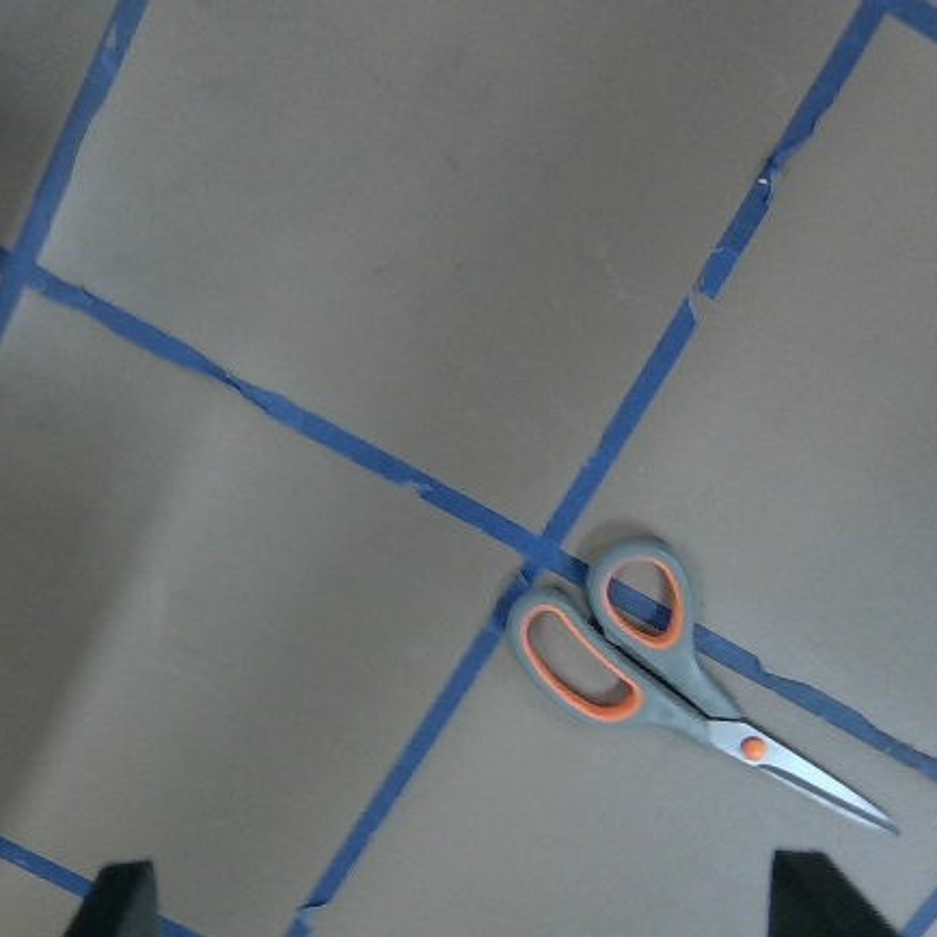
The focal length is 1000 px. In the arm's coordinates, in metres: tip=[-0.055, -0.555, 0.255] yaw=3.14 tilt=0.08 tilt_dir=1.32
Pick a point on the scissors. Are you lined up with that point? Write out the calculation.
Scissors: pixel (668, 689)
Spot straight below the gripper: (424, 541)
Error right in the picture ~ 0.102 m
Error up in the picture ~ -0.066 m
Picture right, in the arm's axes = (cos(yaw), sin(yaw)) = (cos(3.14), sin(3.14)) = (-1.000, 0.002)
Picture up, in the arm's axes = (-sin(yaw), cos(yaw)) = (-0.002, -1.000)
Move = error right * picture right + error up * picture up = 0.102 * (-1.000, 0.002) + (-0.066) * (-0.002, -1.000) = (-0.102, 0.066) m
New position = tip + move = (-0.055, -0.555) + (-0.102, 0.066) = (-0.157, -0.489) m
Length of the move = sqrt((-0.102)**2 + 0.066**2) = 0.121 m
Lined up (within 0.02 m)? 0.121 >= 0.02, so no
